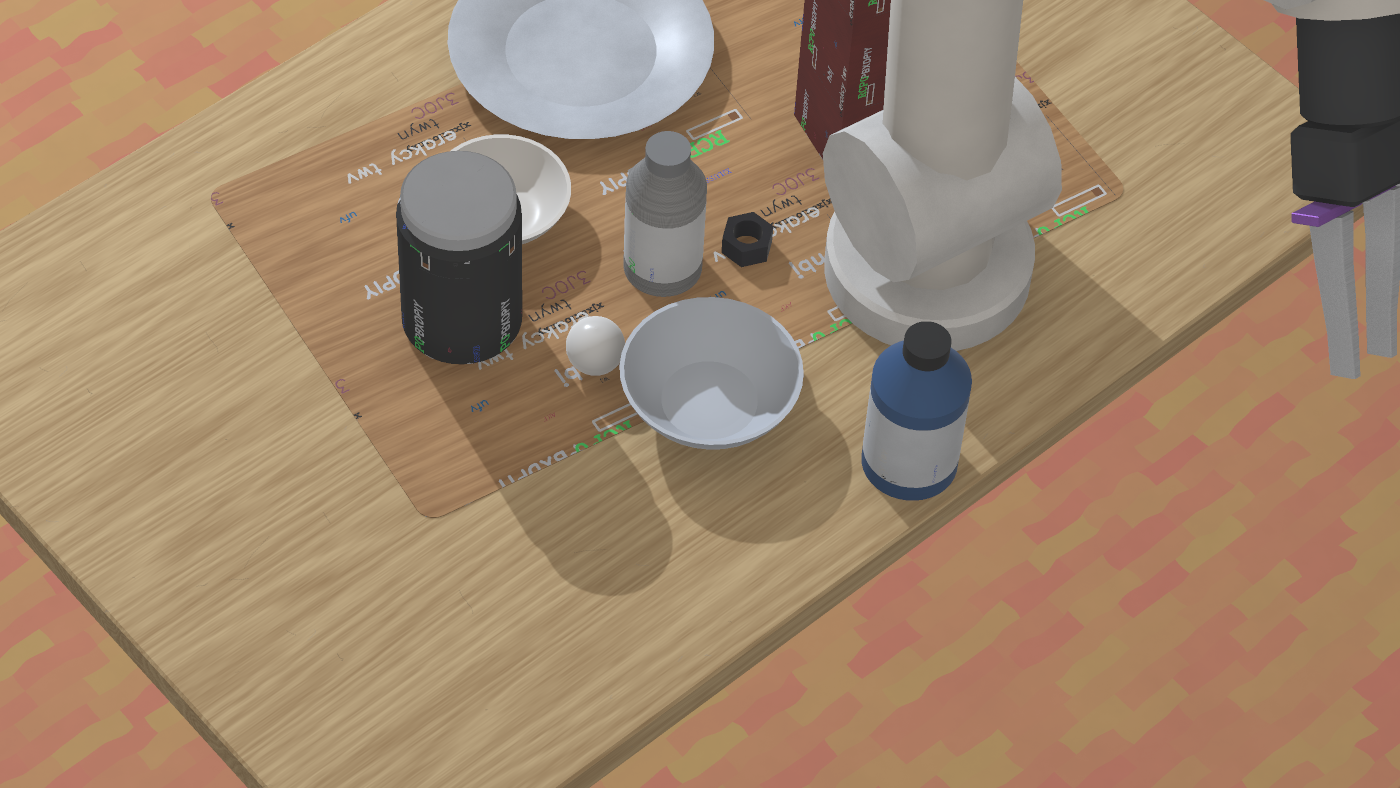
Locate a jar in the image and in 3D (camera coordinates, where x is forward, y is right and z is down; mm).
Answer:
(460, 257), at (2197, -154, -88)

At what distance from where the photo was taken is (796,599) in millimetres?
2194

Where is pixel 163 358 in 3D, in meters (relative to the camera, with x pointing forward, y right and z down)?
(2.288, -0.360, -0.024)

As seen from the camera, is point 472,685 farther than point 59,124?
No

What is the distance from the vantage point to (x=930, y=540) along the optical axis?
305.7 centimetres

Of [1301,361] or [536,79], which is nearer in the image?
[536,79]

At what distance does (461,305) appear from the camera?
2234 millimetres

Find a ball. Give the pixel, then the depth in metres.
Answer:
(595, 345), 2.262 metres

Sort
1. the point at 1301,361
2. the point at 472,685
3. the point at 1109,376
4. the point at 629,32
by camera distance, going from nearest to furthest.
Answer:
the point at 472,685 < the point at 1109,376 < the point at 629,32 < the point at 1301,361

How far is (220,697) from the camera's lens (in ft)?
7.002

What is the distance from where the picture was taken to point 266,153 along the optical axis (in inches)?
94.38

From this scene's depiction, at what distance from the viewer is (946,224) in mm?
2216

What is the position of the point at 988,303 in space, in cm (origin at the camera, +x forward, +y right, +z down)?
(229.7, 19.4, -6.1)

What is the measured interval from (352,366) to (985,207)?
17.17 inches

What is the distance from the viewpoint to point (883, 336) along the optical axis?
230.8cm

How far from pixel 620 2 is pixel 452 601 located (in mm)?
527

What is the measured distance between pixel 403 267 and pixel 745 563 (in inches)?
11.68

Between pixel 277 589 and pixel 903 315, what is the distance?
1.496 feet

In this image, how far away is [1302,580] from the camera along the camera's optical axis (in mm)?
3047
